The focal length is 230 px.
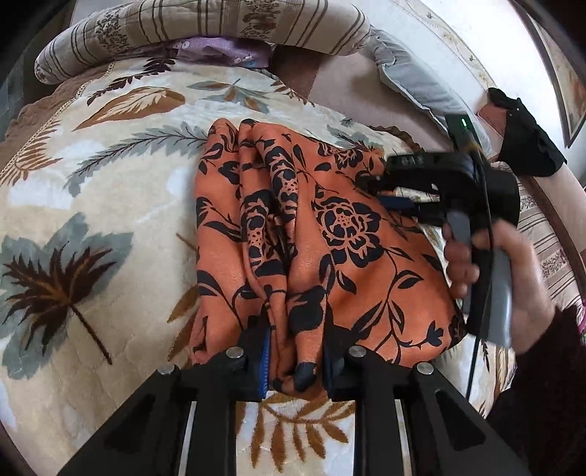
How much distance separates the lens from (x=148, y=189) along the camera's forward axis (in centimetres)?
16.2

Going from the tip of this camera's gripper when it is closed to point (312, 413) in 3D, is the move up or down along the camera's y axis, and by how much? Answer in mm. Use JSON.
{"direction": "down", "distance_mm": 72}

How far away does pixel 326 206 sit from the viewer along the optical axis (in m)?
0.174

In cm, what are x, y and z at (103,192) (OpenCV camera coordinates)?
(-16.5, -5.3, 14.0)

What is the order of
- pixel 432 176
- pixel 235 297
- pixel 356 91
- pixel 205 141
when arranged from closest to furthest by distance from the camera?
pixel 235 297 < pixel 432 176 < pixel 205 141 < pixel 356 91

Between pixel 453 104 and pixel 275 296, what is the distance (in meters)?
0.718

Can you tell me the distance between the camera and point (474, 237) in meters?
0.136

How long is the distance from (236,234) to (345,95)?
20.74 inches

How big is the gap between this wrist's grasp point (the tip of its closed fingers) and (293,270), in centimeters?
2.8

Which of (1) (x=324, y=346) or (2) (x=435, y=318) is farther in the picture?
(2) (x=435, y=318)

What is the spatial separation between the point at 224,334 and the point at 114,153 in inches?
8.64

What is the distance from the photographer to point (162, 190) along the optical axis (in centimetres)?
16.8

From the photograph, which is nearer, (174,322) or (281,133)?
(174,322)

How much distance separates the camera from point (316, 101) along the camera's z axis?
46.2cm

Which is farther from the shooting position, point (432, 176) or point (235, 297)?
point (432, 176)

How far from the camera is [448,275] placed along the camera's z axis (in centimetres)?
15.3

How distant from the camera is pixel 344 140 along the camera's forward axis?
1.309 ft

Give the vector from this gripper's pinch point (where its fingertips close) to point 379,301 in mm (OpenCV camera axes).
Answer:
(56, -3, 5)

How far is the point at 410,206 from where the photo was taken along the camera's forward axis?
0.231 metres

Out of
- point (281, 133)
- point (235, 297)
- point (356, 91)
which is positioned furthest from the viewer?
point (356, 91)

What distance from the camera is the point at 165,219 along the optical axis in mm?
155

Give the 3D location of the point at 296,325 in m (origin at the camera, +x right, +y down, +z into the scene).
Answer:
(0.002, 0.033, 0.099)

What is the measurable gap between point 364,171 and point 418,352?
0.670ft

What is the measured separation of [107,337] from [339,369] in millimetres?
128

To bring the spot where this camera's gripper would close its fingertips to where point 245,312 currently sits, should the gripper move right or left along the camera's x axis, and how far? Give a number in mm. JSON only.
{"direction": "left", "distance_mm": 25}

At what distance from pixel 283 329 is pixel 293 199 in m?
0.079

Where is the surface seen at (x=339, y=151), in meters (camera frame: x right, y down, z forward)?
(0.057, -0.122, 0.247)
